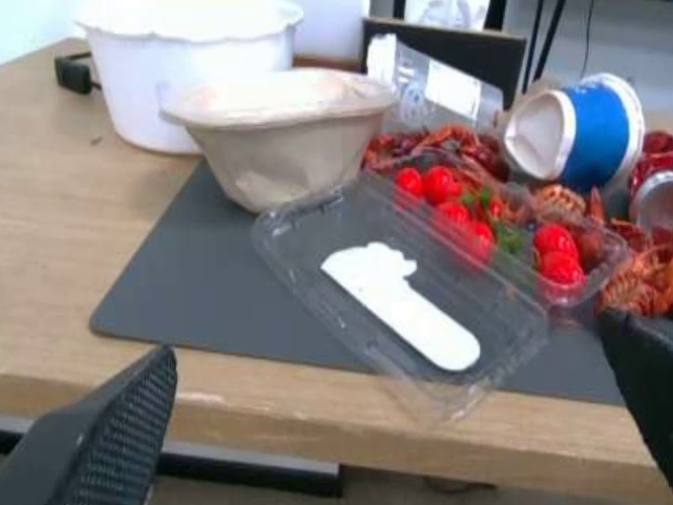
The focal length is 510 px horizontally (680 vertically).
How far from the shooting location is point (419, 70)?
0.517m

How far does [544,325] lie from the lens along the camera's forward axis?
28.4 cm

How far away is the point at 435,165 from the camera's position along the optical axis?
0.445m

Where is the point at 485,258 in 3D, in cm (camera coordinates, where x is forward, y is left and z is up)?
(32.7, -9.7, -0.4)

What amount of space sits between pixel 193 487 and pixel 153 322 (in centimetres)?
92.5

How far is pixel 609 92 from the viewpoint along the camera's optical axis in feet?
1.460

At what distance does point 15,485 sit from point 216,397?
0.178 meters

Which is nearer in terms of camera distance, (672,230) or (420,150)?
(672,230)

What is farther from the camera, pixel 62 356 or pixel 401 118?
pixel 401 118

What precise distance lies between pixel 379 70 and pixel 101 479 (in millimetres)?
463

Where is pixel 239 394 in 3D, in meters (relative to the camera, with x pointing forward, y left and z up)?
(0.254, 0.048, -0.054)

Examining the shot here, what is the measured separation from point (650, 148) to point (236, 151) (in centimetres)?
38.3

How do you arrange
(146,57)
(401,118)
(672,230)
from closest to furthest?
(672,230), (146,57), (401,118)

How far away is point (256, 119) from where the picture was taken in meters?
0.346

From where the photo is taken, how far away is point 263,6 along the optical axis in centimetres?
60.0

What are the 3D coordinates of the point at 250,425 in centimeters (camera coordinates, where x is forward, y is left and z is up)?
(24.9, 4.2, -6.5)

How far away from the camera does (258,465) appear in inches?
43.90

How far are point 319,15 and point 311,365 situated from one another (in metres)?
0.578

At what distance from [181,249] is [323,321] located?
0.396 ft

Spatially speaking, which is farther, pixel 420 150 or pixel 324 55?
pixel 324 55

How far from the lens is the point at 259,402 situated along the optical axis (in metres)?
0.250

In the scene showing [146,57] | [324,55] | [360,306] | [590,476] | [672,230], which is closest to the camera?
[590,476]

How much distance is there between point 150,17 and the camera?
58.5 cm
